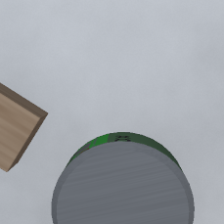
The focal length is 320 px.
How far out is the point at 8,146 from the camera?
7.71 inches

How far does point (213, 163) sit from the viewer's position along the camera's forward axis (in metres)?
0.214

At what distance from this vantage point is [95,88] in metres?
0.210

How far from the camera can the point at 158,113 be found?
211 mm

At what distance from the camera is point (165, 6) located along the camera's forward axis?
0.201m

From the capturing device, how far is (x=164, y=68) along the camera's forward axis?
206mm

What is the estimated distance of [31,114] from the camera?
7.58 inches

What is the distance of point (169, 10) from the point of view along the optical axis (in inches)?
7.93
